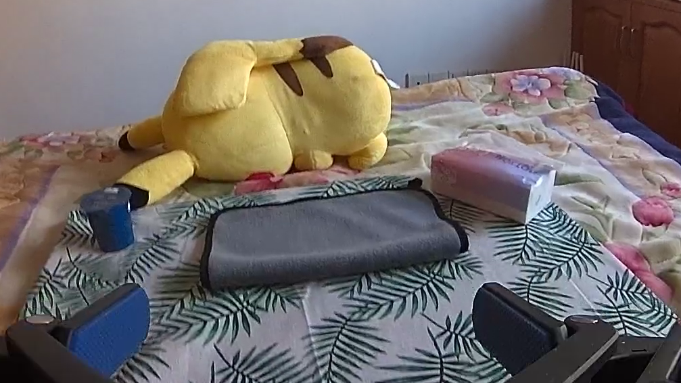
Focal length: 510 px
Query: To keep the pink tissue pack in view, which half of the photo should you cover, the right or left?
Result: Left
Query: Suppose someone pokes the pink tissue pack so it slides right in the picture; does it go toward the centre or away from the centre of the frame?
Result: Away from the centre
